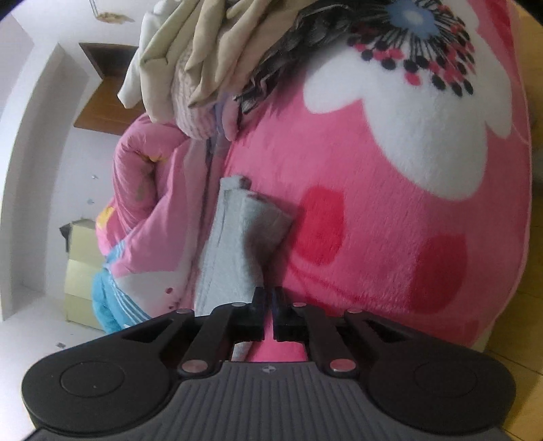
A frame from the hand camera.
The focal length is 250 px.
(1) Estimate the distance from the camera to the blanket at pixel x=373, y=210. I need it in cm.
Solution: 13.0 centimetres
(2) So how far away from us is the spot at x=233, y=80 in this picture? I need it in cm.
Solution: 22.2 centimetres
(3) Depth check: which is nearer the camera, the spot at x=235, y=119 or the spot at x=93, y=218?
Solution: The spot at x=235, y=119
